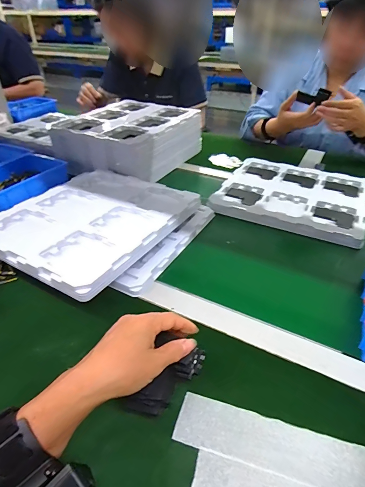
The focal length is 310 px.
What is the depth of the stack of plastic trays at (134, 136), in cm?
86.4
